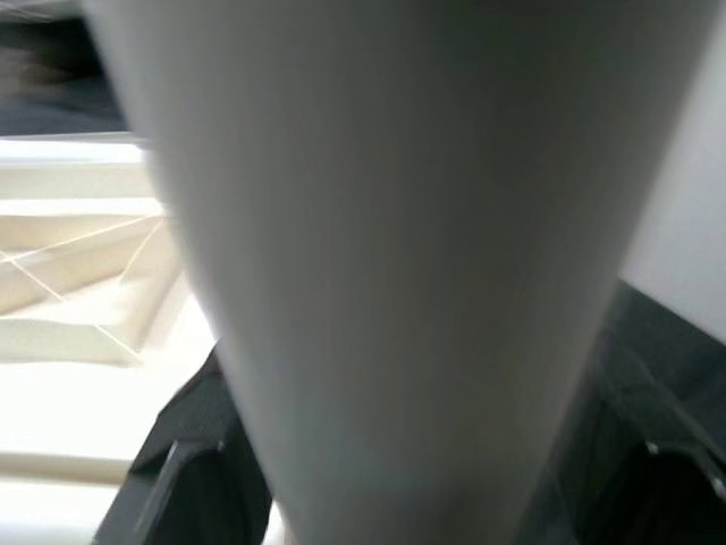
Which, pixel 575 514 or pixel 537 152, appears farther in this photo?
pixel 575 514

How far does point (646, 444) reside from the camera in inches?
2.30

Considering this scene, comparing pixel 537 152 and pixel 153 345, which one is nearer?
pixel 537 152

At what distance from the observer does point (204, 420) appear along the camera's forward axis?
0.209 feet

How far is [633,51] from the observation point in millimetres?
49

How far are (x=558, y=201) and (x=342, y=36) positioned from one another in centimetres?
2.9

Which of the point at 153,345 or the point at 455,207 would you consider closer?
the point at 455,207

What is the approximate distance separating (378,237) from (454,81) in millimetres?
17

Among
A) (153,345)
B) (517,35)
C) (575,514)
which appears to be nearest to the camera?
(517,35)

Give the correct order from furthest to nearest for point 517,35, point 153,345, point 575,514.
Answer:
point 153,345 > point 575,514 > point 517,35

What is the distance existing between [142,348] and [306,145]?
233 millimetres

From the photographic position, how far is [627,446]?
6.1 centimetres

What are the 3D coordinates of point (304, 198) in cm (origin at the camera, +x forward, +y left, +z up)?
(4.9, 0.6, 0.7)

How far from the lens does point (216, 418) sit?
6.4 centimetres

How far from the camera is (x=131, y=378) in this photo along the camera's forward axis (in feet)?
0.747

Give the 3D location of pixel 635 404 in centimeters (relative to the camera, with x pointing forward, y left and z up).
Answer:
(6.3, -3.8, -2.0)

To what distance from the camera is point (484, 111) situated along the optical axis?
0.044 m

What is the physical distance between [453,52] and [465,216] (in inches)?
0.62

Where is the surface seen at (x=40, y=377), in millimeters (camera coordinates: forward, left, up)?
(232, 161, -58)

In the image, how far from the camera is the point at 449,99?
1.68 inches

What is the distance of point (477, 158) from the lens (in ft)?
0.149
